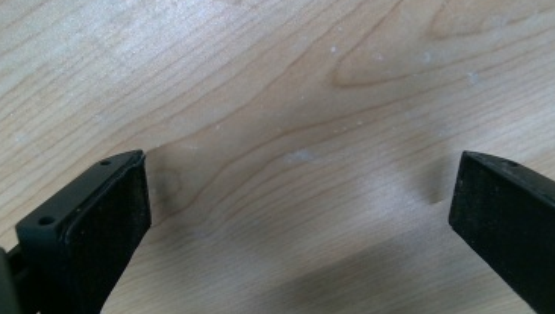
### Range to pixel 545,210?
6.5 centimeters

### Estimate how far from the lens pixel 460,109 is.
9.7 centimeters

### Depth check: is pixel 431,279 in front of pixel 351,5 from the camera's point of view?
no

### How far into the scene is pixel 257,44, counting from the camera?
9.0 centimeters

### Give the depth of pixel 364,188 relative to the camera.
10.5 centimeters

